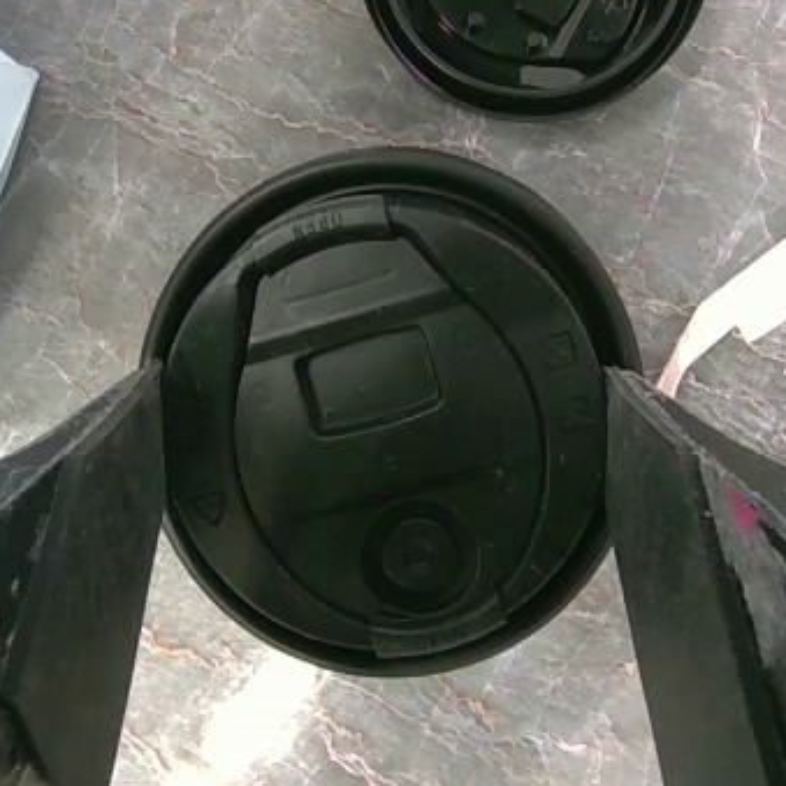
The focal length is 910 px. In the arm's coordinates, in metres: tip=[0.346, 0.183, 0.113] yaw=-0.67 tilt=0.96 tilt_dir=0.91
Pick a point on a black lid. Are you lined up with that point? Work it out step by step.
Black lid: pixel (388, 337)
Where the gripper would land if lowered vertically: (385, 397)
Offset right in the picture ≈ 0.001 m
Offset up in the picture ≈ 0.011 m
Picture right, in the arm's axes = (cos(yaw), sin(yaw)) = (cos(-0.67), sin(-0.67)) = (0.784, -0.621)
Picture up, in the arm's axes = (-sin(yaw), cos(yaw)) = (0.621, 0.784)
Move = offset right · picture right + offset up · picture up = 0.001 · (0.784, -0.621) + 0.011 · (0.621, 0.784) = (0.008, 0.008) m
Target = tip + move = (0.346, 0.183) + (0.008, 0.008) = (0.354, 0.191) m
Distance to move = √(0.008² + 0.008²) = 0.011 m
Lined up (within 0.02 m)? 0.011 < 0.02, so yes
